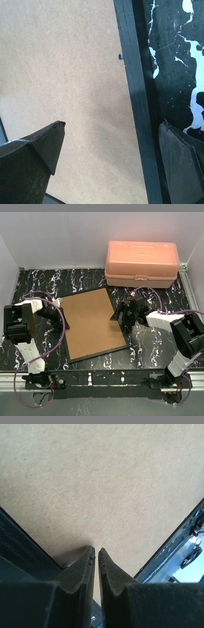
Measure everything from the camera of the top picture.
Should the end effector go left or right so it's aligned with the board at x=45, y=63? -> Left.
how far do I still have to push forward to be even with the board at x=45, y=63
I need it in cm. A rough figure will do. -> 9cm.
